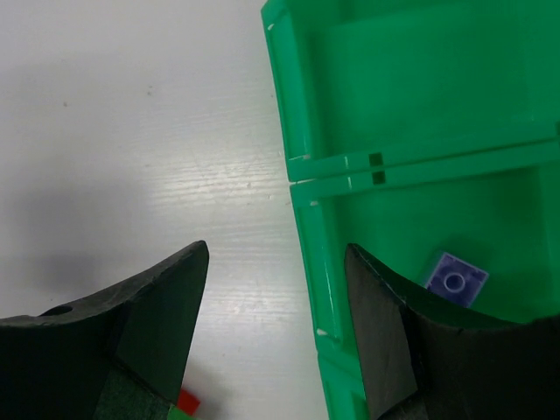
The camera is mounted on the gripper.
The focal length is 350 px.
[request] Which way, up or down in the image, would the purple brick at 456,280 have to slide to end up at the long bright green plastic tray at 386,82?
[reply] up
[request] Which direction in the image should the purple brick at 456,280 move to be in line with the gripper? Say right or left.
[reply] left
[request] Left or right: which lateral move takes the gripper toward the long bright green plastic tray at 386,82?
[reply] right
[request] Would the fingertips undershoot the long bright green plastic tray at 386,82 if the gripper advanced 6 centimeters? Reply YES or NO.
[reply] YES
